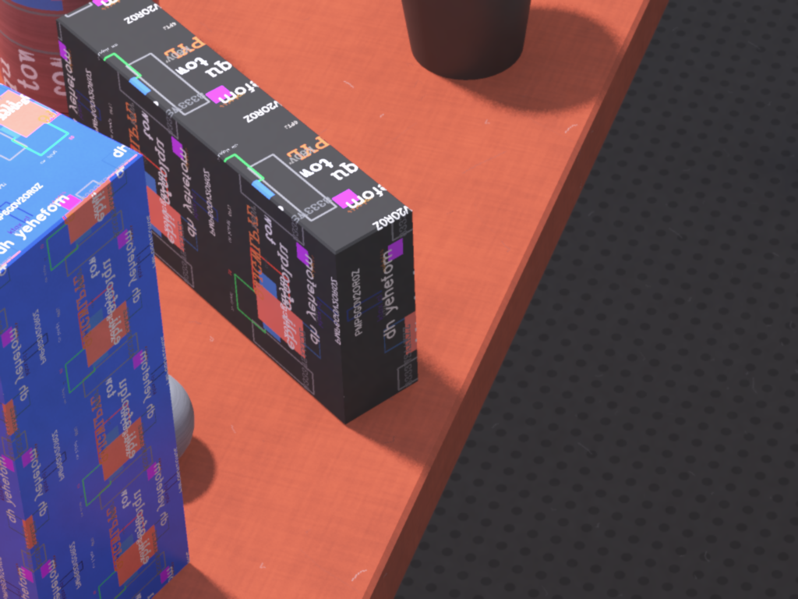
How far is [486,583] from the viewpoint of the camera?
6.846 ft

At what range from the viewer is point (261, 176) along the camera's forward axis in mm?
1101

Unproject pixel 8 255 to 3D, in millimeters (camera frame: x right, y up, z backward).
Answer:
(-120, 13, -916)

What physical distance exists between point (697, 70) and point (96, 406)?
60.94 inches

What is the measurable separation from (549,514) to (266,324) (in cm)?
100.7

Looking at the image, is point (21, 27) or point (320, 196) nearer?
point (320, 196)

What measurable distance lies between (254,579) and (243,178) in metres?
0.147

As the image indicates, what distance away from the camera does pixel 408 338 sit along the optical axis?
1128 mm

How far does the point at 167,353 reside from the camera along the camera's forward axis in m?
1.163

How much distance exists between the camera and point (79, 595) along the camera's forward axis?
3.379 ft

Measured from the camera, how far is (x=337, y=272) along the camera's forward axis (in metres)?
1.077

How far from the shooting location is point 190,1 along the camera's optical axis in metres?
1.321

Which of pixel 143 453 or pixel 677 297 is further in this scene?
pixel 677 297

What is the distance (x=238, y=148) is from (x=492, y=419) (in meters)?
1.104

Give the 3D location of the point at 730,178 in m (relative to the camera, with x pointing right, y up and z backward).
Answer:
(0.264, 0.096, -2.382)

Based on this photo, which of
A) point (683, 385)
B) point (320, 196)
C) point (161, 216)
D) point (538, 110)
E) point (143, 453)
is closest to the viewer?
point (143, 453)

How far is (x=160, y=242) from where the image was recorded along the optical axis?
3.909ft

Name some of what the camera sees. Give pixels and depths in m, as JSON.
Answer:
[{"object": "box", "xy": [252, 204], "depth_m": 1.106}]
